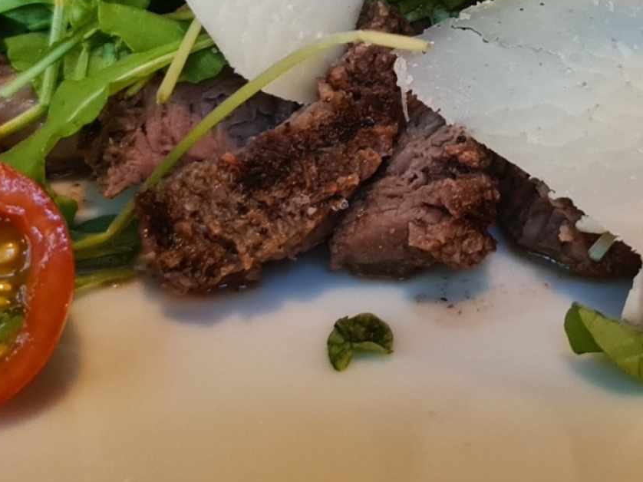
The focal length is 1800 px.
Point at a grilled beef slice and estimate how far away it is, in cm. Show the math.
Pixel: (277, 179)
Edges: (159, 275), (403, 29)
Apparent size = √((403 - 159)² + (275 - 29)²) = 346 px
True size ≈ 4.1 cm
Depth = focal length · true size / apparent size = 1800 · 4.1 / 346 = 21.3 cm
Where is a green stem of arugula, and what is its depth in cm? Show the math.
Pixel: (239, 101)
Edges: (74, 245), (407, 36)
Apparent size = √((407 - 74)² + (245 - 36)²) = 393 px
True size ≈ 4.7 cm
Depth = focal length · true size / apparent size = 1800 · 4.7 / 393 = 21.5 cm
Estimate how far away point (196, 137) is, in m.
0.218
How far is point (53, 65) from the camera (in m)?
0.231
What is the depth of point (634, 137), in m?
0.201
